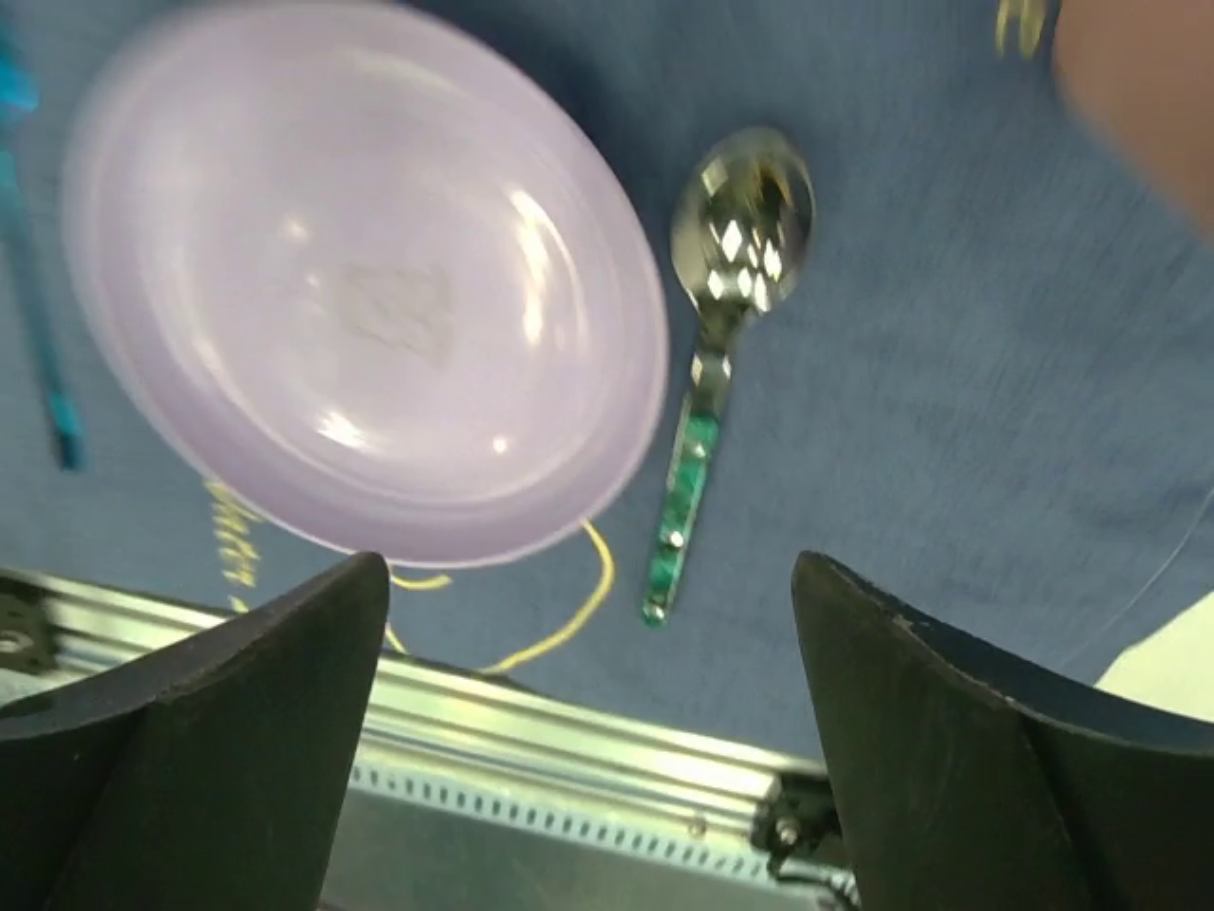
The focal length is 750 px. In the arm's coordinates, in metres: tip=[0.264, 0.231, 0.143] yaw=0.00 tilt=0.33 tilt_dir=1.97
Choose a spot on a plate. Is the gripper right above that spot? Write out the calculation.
Plate: at (363, 285)
Going straight down, the gripper lands at: (638, 337)
Offset right in the image ~ -0.099 m
Offset up in the image ~ 0.008 m
Image right, in the arm's axes = (cos(yaw), sin(yaw)) = (cos(0.00), sin(0.00)) = (1.000, 0.000)
Image up, in the arm's axes = (-sin(yaw), cos(yaw)) = (0.000, 1.000)
Move = offset right * image right + offset up * image up = -0.099 * (1.000, 0.000) + 0.008 * (0.000, 1.000) = (-0.099, 0.008) m
New position = tip + move = (0.264, 0.231) + (-0.099, 0.008) = (0.165, 0.239) m
Distance to move = sqrt((-0.099)**2 + 0.008**2) = 0.099 m
Lined up (within 0.02 m)? 0.099 >= 0.02, so no
